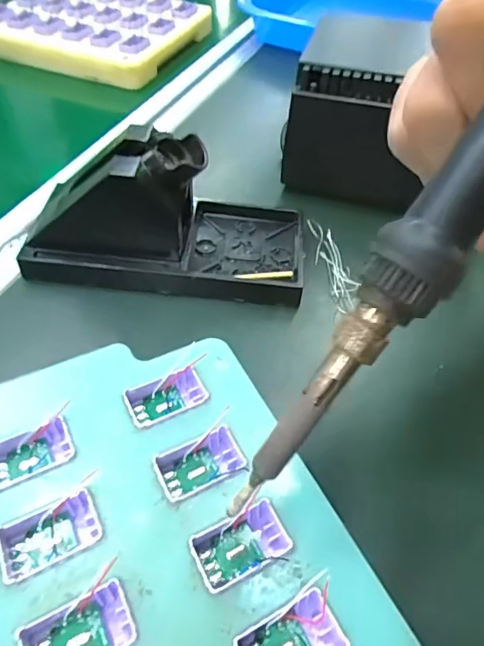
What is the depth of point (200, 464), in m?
0.176
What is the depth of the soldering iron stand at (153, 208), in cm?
26.5
